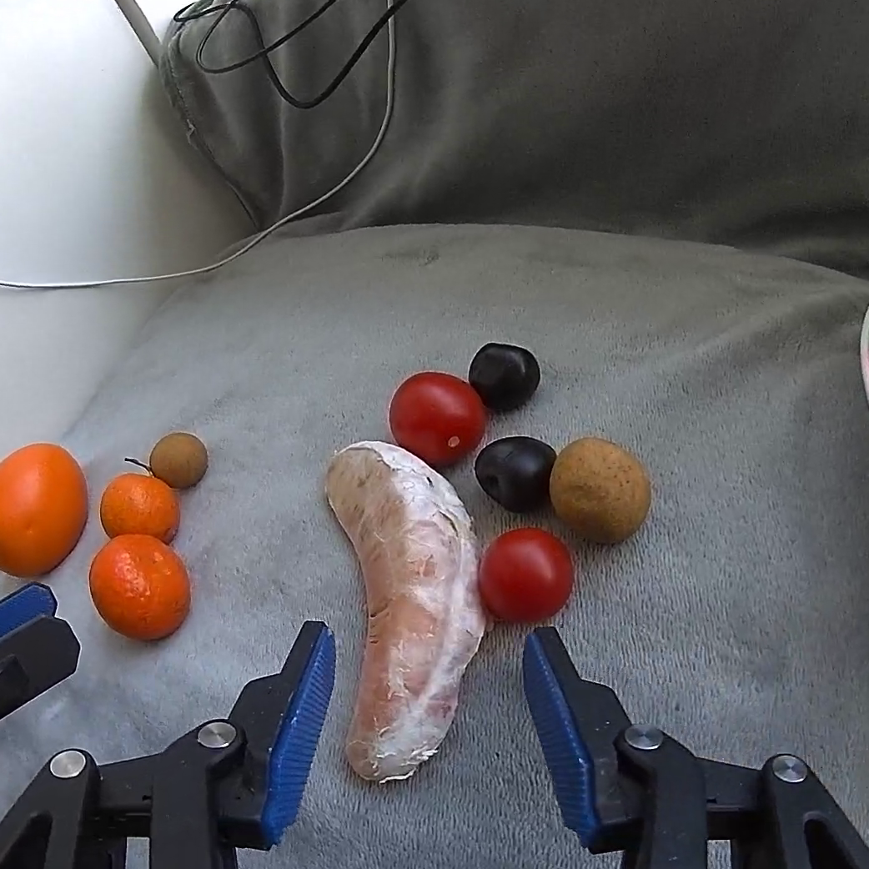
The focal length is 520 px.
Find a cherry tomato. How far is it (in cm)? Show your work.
Pixel: (523, 574)
Opposite edges: (526, 528), (526, 624)
Apparent size = 624 - 528 = 96 px
Actual size ≈ 2.5 cm
Distance = focal length * actual size / apparent size = 520 * 2.5 / 96 = 13.5 cm
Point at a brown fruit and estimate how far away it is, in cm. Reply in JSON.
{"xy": [600, 489], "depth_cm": 12.6}
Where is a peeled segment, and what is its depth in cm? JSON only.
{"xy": [410, 597], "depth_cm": 12.6}
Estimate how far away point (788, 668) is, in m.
0.103
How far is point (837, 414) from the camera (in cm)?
13.0
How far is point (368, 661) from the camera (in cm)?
13.2
